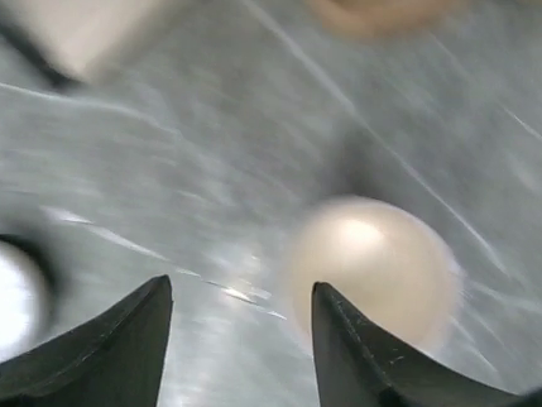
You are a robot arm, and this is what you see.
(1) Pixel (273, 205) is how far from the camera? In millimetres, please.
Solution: 360
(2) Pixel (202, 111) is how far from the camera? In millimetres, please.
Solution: 366
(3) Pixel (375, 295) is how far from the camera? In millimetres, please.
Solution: 252
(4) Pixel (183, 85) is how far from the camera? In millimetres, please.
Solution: 367
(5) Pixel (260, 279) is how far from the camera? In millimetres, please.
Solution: 360
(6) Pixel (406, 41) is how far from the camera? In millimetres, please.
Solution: 353
